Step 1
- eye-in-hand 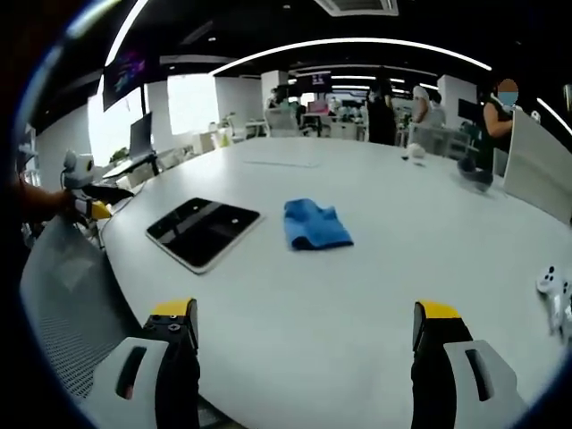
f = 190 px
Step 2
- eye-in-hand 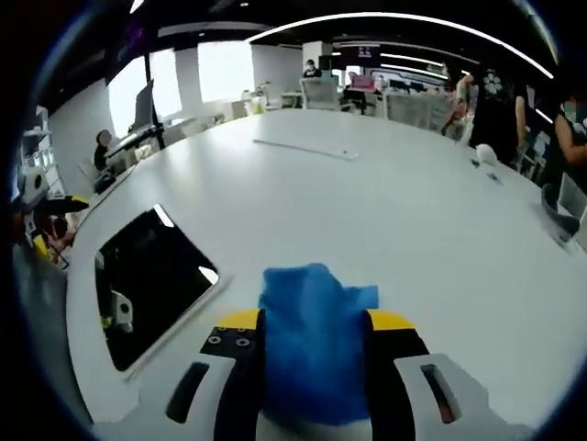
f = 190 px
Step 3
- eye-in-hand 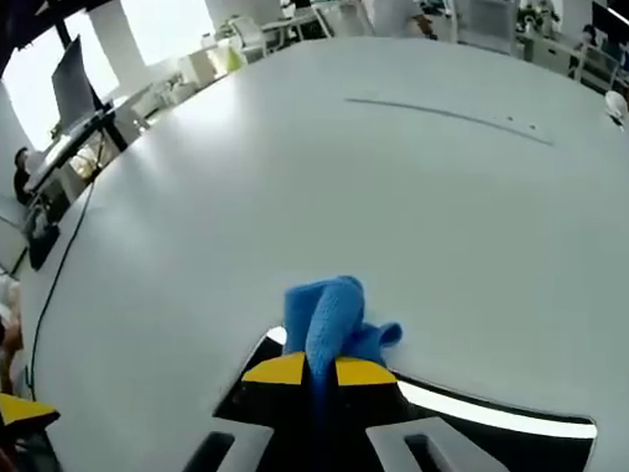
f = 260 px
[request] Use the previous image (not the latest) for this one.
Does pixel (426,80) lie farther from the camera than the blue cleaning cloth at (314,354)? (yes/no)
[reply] Yes.
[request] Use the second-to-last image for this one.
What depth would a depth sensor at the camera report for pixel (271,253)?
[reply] Pixel (271,253) lies at roughly 7.1 inches from the camera.
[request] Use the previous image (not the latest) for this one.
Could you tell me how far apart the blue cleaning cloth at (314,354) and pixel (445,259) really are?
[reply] From the blue cleaning cloth at (314,354) to pixel (445,259) it is 6.3 inches.
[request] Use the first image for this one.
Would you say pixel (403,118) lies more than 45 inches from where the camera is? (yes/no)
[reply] Yes.
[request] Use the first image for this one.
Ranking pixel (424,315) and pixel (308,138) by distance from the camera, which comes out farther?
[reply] Of pixel (424,315) and pixel (308,138), the one with the larger depth is pixel (308,138).
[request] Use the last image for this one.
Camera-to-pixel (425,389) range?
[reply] The camera sees pixel (425,389) at a depth of 4.2 inches.
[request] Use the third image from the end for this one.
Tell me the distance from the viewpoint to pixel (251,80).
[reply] Pixel (251,80) sits 206.6 inches from the camera.
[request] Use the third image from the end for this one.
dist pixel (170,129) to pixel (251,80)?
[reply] The estimated distance from pixel (251,80) to pixel (170,129) is 134.5 inches.
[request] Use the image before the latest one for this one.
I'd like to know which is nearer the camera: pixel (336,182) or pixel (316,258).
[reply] Looking at pixel (336,182) and pixel (316,258), the camera sits closer to pixel (316,258).
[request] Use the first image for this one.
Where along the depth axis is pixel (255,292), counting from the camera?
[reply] In camera coordinates, pixel (255,292) has a depth of 7.9 inches.
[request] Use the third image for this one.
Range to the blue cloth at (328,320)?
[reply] The range from the camera to the blue cloth at (328,320) is 4.2 inches.
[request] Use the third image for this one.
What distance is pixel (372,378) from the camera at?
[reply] The z-distance from the camera to pixel (372,378) is 3.2 inches.
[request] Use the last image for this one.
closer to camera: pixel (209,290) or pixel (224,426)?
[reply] Between pixel (209,290) and pixel (224,426), the one more in the foreground is pixel (224,426).
